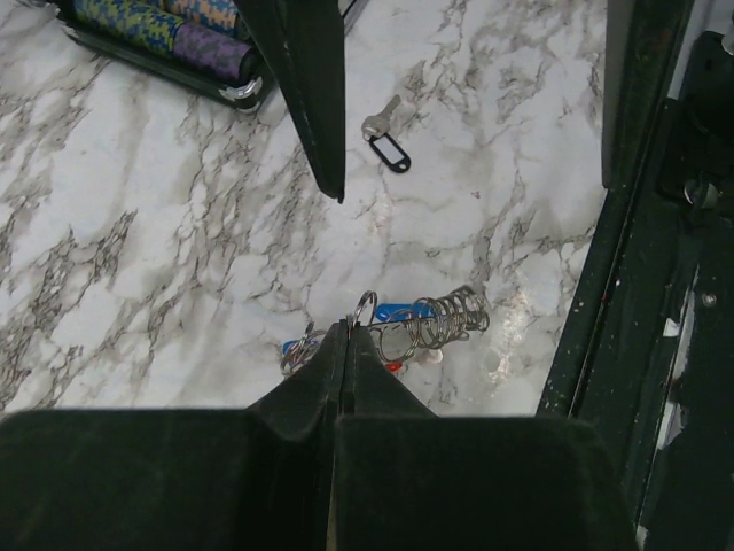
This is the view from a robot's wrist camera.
Q: Tell me the distance from the camera to pixel <475, 377>.
A: 14.0 inches
Q: Measure how far pixel <366, 404> and pixel <375, 179> are from each other.
A: 13.4 inches
Q: How do pixel <177, 206> and pixel <296, 107> compare, which is closer to the camera?
A: pixel <296, 107>
